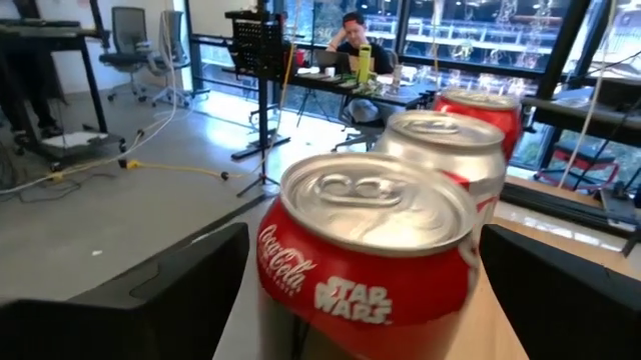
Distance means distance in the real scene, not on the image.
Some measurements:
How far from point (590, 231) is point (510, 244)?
0.66 m

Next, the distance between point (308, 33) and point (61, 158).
2.60 m

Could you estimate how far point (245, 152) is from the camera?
2.93 m

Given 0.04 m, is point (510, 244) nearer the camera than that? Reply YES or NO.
NO

